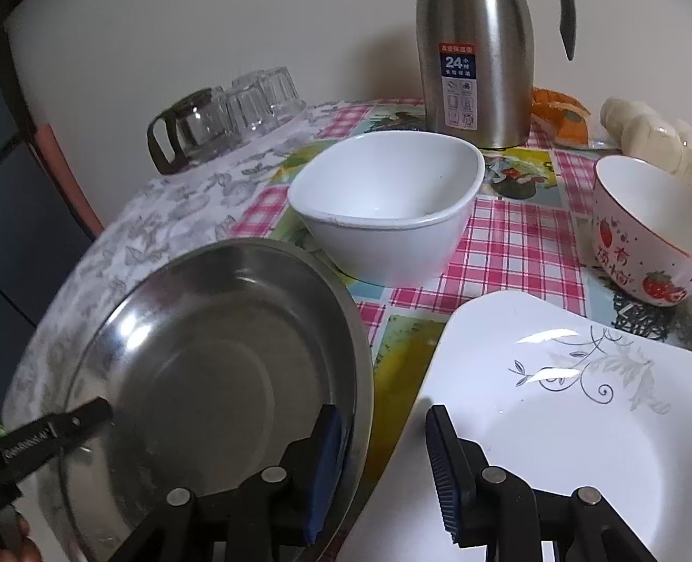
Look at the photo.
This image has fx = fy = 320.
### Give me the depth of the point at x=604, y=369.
0.117 m

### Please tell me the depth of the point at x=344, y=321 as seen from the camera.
0.153 m

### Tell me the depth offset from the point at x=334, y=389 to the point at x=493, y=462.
-0.044 m

